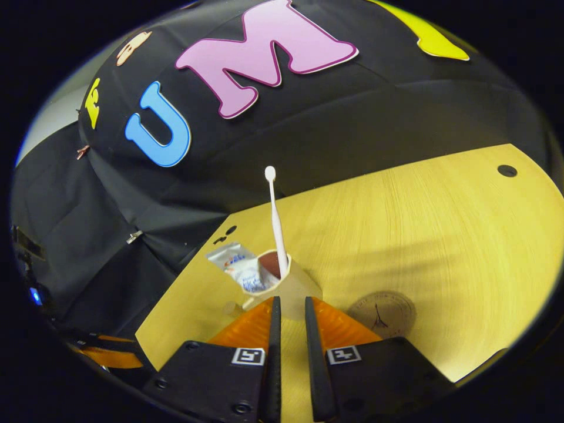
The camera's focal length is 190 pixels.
depth of the coaster @ 385,311
Use centimetres. -> 17.3
does the point at 368,222 exceed 40 centimeters in distance from the camera -> No
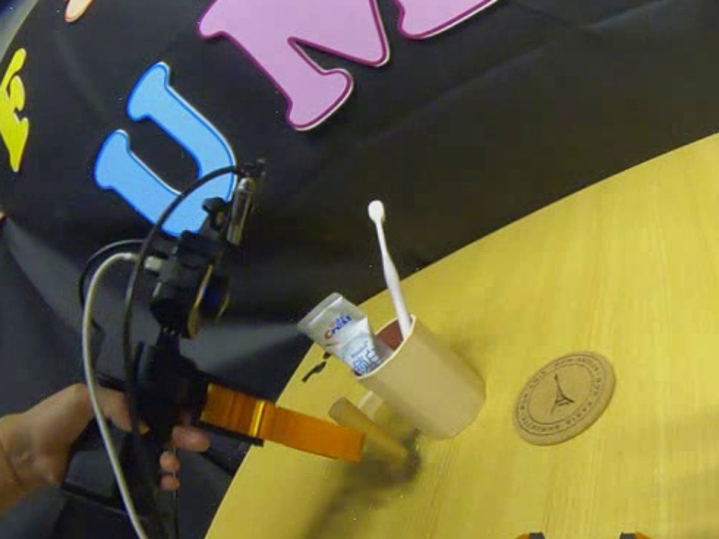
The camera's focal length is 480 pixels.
depth of the cup @ 421,381
Use centimetres. -> 36.9
does the point at 524,286 exceed 20 centimeters in distance from the camera -> Yes
